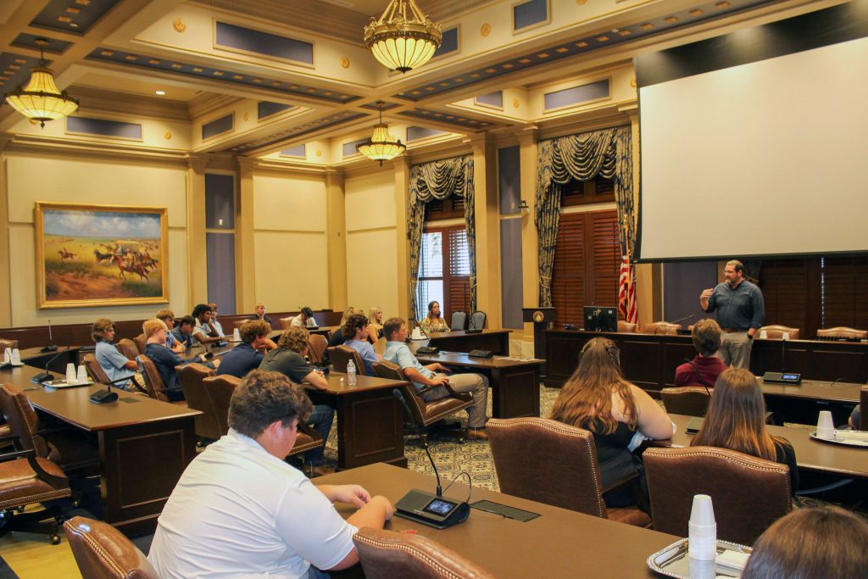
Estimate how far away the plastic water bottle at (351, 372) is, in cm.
574.6
